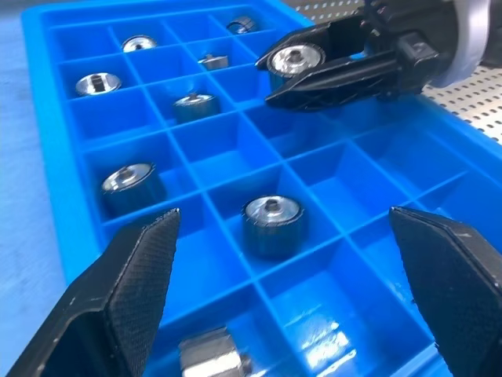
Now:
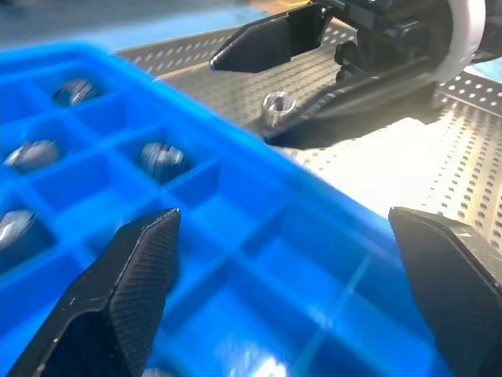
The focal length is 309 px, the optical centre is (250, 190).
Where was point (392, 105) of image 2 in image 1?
moved
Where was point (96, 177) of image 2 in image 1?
[256, 82]
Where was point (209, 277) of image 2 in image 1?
[329, 152]
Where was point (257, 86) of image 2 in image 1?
hidden
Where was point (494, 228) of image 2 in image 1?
out of view
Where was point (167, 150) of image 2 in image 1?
hidden
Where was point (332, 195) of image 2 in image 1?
[446, 116]
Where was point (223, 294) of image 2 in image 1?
[335, 175]
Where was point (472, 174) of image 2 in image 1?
out of view
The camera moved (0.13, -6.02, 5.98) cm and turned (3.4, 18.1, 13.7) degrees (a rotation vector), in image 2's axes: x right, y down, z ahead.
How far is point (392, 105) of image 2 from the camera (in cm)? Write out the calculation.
Same point in image 1: it moved, so can't triangulate
Depth ≈ 11.8 cm
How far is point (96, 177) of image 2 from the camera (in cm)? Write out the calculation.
Same point in image 1: (256, 82)
Lens distortion: small
Corrected for the turn = (256, 82) rotated by (-3.4, -18.1, -13.7) degrees = (132, 110)
Parallax in y = 110 − 177 = -67 px
Pixels from centre = 110 − 190 = -80 px
Depth = (focal length × move down − pixels from centre × move ahead) ÷ parallax = (309 × (-6.02) − (-80) × 5.98) ÷ (-67) = (-1860.18 − (-478.4)) ÷ (-67) = -1381.78 ÷ (-67) = 20.6 cm
